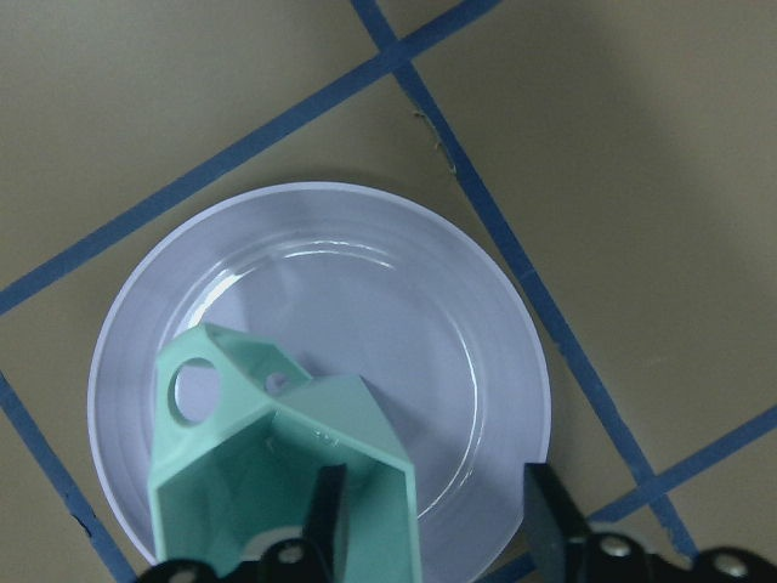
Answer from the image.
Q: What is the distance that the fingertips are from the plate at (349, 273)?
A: 12.5 cm.
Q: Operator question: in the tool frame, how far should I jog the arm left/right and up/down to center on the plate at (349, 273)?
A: Left: 3.3 cm, up: 5.5 cm.
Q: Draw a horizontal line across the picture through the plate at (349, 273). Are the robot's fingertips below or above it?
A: Below.
